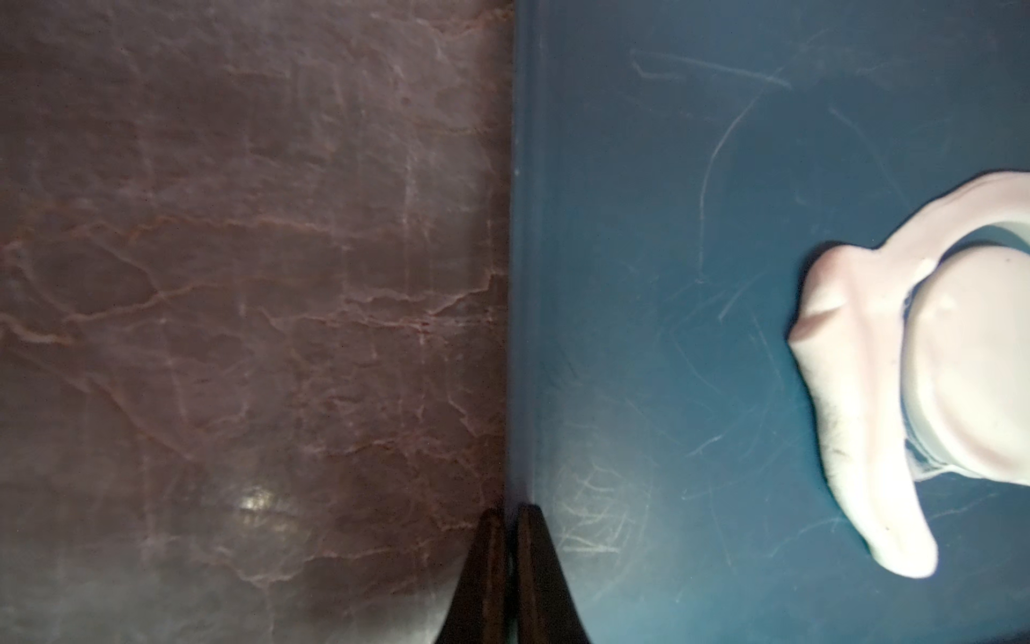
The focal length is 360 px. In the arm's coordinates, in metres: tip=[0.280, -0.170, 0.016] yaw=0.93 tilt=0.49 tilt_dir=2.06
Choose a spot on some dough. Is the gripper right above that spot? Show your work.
Dough: pixel (853, 391)
Going straight down, the gripper lands at: (509, 517)
Error right in the image: about 0.103 m
Error up in the image: about 0.029 m
Image right, in the arm's axes = (cos(yaw), sin(yaw)) = (cos(0.93), sin(0.93)) = (0.598, 0.802)
Image up, in the arm's axes = (-sin(yaw), cos(yaw)) = (-0.802, 0.598)
Move = error right * image right + error up * image up = 0.103 * (0.598, 0.802) + 0.029 * (-0.802, 0.598) = (0.038, 0.100) m
Target = tip + move = (0.280, -0.170) + (0.038, 0.100) = (0.318, -0.070) m
Length of the move = sqrt(0.038^2 + 0.100^2) = 0.107 m
Lined up (within 0.02 m)? 0.107 >= 0.02, so no
